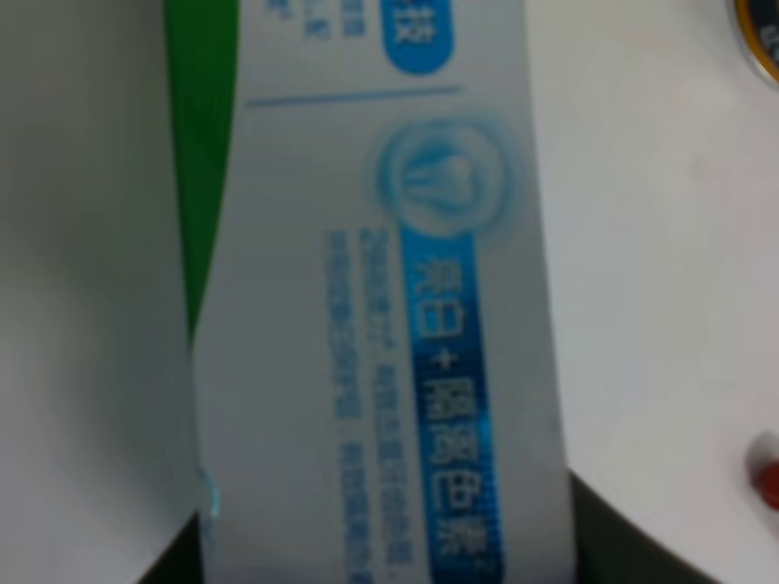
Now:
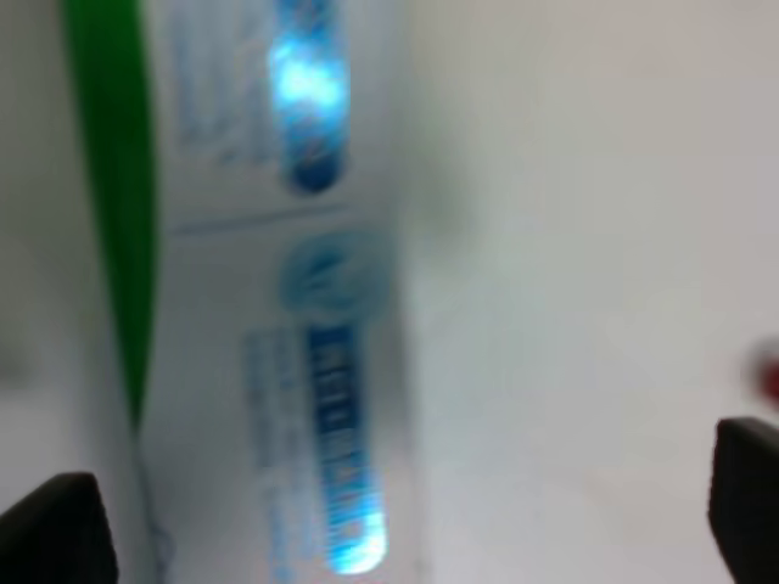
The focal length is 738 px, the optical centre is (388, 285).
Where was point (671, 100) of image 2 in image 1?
[665, 174]
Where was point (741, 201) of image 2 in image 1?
[705, 269]
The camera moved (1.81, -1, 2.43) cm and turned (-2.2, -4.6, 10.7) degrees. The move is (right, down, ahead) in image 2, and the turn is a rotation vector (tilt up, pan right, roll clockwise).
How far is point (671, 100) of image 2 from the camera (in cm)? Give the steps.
Same point in image 1: (665, 174)
Lens distortion: small
Corrected for the turn = (665, 174) rotated by (2.2, 4.6, -10.7) degrees = (707, 83)
Disparity in x = 707 − 671 = 36 px
Pixels from centre = 707 − 388 = 319 px
Depth = (focal length × move right − pixels from centre × move ahead) ÷ disparity = (738 × 1.81 − 319 × 2.43) ÷ 36 = (1335.78 − 775.17) ÷ 36 = 560.61 ÷ 36 = 15.6 cm
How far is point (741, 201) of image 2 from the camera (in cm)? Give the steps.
Same point in image 1: (705, 269)
Lens distortion: small
Corrected for the turn = (705, 269) rotated by (2.2, 4.6, -10.7) degrees = (767, 173)
Disparity in y = 173 − 201 = -28 px
Pixels from centre = 173 − 285 = -112 px
Depth = (focal length × move down − pixels from centre × move ahead) ÷ disparity = (738 × (-1) − (-112) × 2.43) ÷ (-28) = (-738 − (-272.16)) ÷ (-28) = -465.84 ÷ (-28) = 16.6 cm
